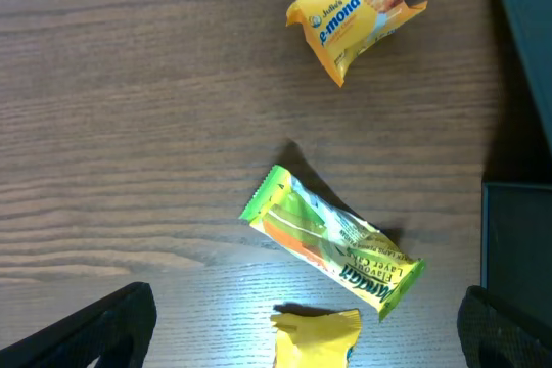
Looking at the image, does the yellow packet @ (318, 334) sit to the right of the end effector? Yes
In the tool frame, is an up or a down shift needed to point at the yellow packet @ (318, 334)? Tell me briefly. Go down.
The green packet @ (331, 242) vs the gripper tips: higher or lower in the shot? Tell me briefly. In the shot, the green packet @ (331, 242) appears higher than the gripper tips.
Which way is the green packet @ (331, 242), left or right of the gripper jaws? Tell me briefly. The green packet @ (331, 242) is positioned to the gripper's right.
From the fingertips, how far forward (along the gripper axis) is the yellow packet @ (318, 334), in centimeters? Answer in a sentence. For the fingertips to be even with the yellow packet @ (318, 334), the arm must advance 8.9cm.
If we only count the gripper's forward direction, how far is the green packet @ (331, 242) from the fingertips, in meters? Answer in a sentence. For the fingertips to be even with the green packet @ (331, 242), the arm must advance 0.112m.
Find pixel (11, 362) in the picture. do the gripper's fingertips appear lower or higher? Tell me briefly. The gripper's fingertips are higher in the picture.
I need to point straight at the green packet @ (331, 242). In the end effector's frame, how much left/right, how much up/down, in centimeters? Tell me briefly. Move the gripper 1.9cm right and 6.0cm down.
